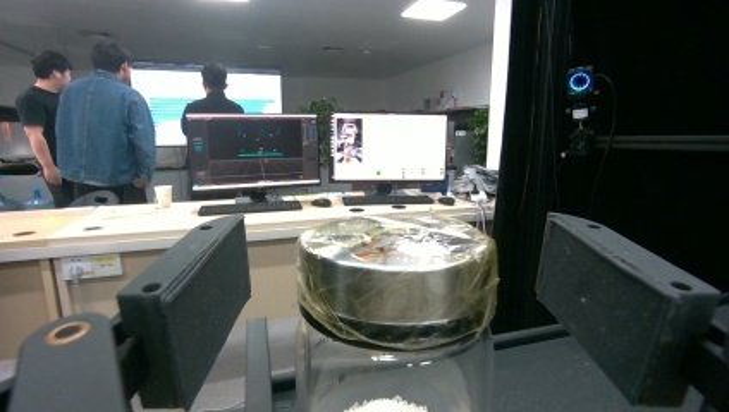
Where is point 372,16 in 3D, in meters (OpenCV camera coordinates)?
(0.086, -1.889, 3.680)

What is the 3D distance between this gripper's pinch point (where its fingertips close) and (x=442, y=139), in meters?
1.919

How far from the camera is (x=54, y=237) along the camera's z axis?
48.47 inches

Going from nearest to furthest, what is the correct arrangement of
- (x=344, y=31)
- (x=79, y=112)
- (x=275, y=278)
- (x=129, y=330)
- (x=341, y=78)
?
(x=129, y=330) → (x=275, y=278) → (x=79, y=112) → (x=344, y=31) → (x=341, y=78)

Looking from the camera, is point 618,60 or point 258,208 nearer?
point 618,60

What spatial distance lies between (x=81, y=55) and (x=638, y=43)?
4917 mm

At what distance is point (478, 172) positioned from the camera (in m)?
1.936

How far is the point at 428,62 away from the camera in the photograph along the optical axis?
17.115 feet

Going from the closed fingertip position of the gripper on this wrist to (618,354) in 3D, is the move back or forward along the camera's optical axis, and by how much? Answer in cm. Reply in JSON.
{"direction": "back", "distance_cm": 3.9}

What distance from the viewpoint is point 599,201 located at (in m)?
1.111

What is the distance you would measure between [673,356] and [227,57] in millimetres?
5059

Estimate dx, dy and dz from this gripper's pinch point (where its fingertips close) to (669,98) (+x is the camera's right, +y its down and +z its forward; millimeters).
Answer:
(740, -273, 794)

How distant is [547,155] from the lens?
1133 millimetres

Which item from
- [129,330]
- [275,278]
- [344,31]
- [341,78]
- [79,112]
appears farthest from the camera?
[341,78]

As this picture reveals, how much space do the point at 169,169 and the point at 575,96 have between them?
437.6cm

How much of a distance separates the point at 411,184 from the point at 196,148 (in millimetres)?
1062

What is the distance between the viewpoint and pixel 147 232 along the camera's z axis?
51.34 inches

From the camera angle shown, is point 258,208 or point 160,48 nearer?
point 258,208

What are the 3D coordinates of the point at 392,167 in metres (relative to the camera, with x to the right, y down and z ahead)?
(0.153, -0.207, 1.955)

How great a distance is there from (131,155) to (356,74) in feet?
12.373

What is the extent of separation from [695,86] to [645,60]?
0.138 m

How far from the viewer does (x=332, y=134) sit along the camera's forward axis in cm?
189.7

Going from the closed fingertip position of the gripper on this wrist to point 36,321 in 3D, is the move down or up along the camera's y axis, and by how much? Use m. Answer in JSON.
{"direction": "down", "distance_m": 0.375}

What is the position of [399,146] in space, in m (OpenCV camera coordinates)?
(0.187, -0.312, 1.936)

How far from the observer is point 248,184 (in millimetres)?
1790

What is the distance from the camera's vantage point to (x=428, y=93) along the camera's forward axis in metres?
5.416

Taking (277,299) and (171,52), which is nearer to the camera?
(277,299)
